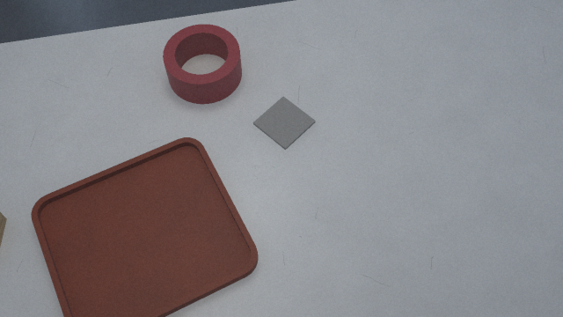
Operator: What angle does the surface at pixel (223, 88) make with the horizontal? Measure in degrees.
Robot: 90
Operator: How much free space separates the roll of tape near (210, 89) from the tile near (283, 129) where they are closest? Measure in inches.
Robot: 2.4
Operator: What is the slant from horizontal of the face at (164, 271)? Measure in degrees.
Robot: 0
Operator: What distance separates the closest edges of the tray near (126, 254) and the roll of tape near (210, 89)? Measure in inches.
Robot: 2.6
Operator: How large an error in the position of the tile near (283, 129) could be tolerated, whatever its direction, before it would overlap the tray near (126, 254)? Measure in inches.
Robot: 3.1
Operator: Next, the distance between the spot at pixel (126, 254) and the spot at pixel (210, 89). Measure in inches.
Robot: 9.9
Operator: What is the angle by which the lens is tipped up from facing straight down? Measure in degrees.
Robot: 30
